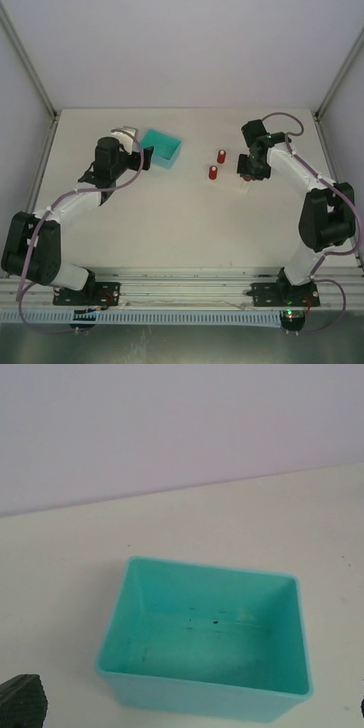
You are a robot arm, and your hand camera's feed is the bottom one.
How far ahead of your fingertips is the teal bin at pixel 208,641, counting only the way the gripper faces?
about 7.5in
